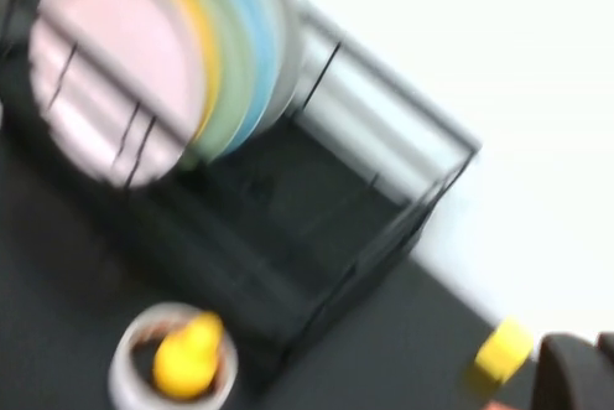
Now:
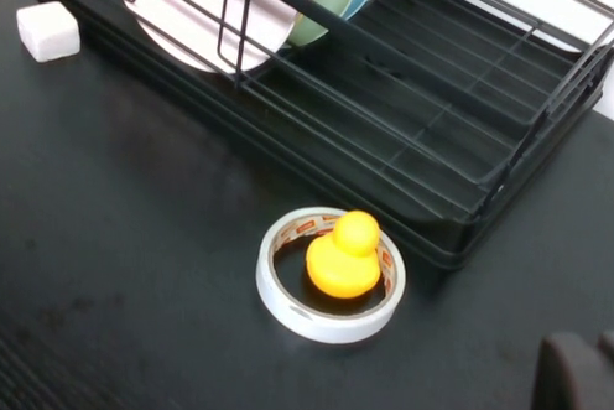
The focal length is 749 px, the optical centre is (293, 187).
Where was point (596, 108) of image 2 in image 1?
[413, 252]
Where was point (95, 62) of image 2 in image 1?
[5, 155]
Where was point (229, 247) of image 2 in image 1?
[94, 336]
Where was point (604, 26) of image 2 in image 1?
[424, 189]
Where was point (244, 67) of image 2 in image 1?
[132, 185]
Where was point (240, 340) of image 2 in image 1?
out of view
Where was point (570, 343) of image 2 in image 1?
on the gripper
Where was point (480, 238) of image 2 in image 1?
[301, 353]
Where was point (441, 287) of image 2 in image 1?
[262, 391]
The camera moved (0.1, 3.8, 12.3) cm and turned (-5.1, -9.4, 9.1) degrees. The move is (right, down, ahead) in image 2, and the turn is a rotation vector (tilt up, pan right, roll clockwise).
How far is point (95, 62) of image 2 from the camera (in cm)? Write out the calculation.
In image 1: (5, 155)
Lens distortion: small
With the camera's turn undone = (5, 155) rotated by (5.1, 9.4, -9.1) degrees = (131, 126)
Parallax in y = 126 - 62 = 64 px
Pixels from centre = 126 - 187 = -61 px
Depth = (focal length · move down - pixels from centre · move ahead) / parallax = (749 · 3.8 - (-61) · 12.3) / 64 = (2846.2 - (-750.3)) / 64 = 3596.5 / 64 = 56.2 cm
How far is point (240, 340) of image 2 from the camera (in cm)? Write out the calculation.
In image 1: out of view, so can't triangulate
Estimated depth ≈ 43.3 cm
